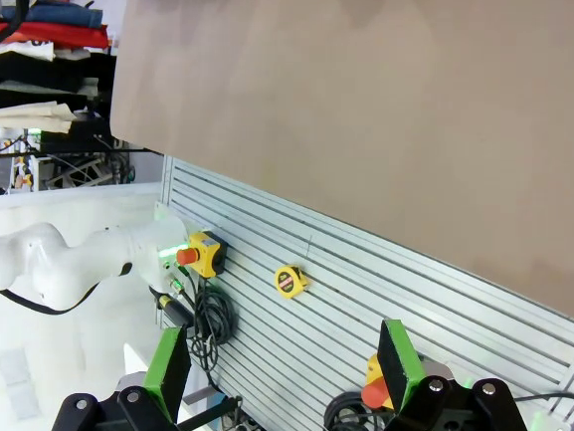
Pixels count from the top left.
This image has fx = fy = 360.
[request] What depth does the camera see the spot at <245, 318> at? Use a full sentence.
[reply] From where the picture was taken, the spot at <245, 318> is about 0.781m away.
[request] Estimate the camera's range to the spot at <152, 169>. Use a full sentence.
[reply] Along the camera's viewing axis, the spot at <152, 169> is 2.592m out.
[request] Tell me: the spot at <362, 46> or the spot at <205, 422>, which is nearer the camera? Use a full sentence.
[reply] Of the spot at <362, 46> and the spot at <205, 422>, nearest the camera position is the spot at <362, 46>.
[request] is the spot at <41, 61> more distant from the lens than the spot at <460, 273>
True or false?
[reply] True
